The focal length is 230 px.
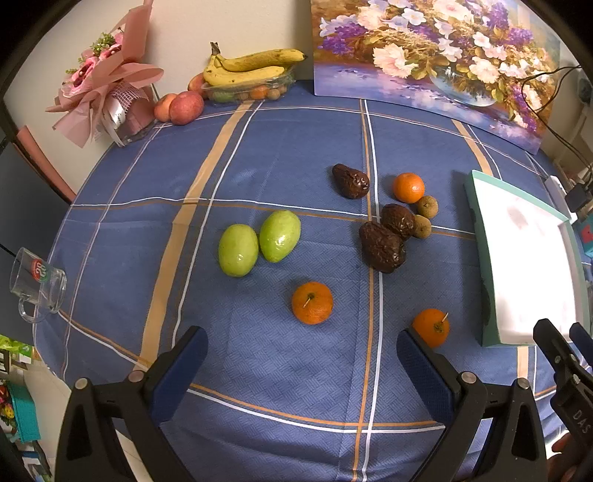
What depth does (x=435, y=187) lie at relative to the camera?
0.254 metres

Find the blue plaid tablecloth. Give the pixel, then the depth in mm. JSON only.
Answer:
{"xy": [259, 156], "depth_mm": 293}

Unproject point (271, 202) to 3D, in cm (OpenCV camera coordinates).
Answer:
(-3.4, -6.8, 25.8)

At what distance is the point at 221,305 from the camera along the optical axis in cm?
21.3

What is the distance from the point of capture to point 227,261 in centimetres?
20.0

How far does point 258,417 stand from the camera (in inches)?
6.56

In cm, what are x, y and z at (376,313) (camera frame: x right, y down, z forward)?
(7.2, 4.9, 20.0)

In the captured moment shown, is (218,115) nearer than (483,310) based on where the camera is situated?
No

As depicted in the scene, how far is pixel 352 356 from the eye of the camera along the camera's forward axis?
18.6 cm

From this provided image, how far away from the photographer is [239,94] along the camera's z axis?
0.362 metres

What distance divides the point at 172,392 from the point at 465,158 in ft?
1.438

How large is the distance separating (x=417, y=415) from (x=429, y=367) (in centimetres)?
14.5

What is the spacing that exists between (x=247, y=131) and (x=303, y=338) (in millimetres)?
320

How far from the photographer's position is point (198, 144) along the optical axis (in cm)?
32.4

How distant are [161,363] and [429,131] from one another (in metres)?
0.452

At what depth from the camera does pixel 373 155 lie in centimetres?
28.0
